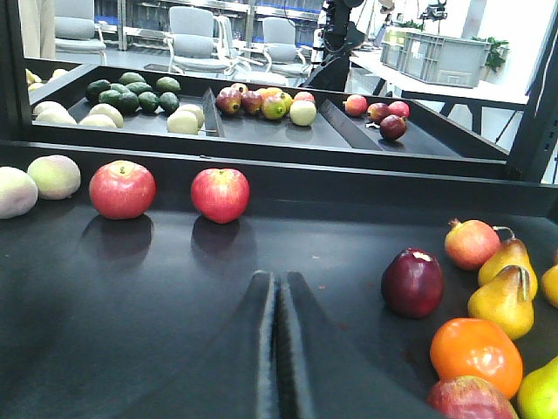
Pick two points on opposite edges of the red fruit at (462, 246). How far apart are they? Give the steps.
Actual span ≈ 7.5 cm
Edge pixels: (450, 258), (485, 224)
Span in the image = √((485 − 450)² + (258 − 224)²) = 49 px
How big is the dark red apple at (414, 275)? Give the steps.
Actual span ≈ 8.7 cm
Edge pixels: (404, 316), (421, 249)
Span in the image = √((421 − 404)² + (316 − 249)²) = 69 px
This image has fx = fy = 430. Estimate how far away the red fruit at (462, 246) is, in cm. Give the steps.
Distance from the camera = focal length × actual span / span in the image = 430 × 7.5 / 49 = 65.8 cm
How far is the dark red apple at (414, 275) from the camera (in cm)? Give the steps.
Distance from the camera = focal length × actual span / span in the image = 430 × 8.7 / 69 = 54.2 cm
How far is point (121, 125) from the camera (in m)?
1.043
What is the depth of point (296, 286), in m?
0.109
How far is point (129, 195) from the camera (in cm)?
66.5
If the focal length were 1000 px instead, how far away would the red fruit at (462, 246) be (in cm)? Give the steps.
Distance from the camera = focal length × actual span / span in the image = 1000 × 7.5 / 49 = 153.1 cm
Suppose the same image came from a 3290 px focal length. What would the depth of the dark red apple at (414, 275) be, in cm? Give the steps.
Distance from the camera = focal length × actual span / span in the image = 3290 × 8.7 / 69 = 414.8 cm
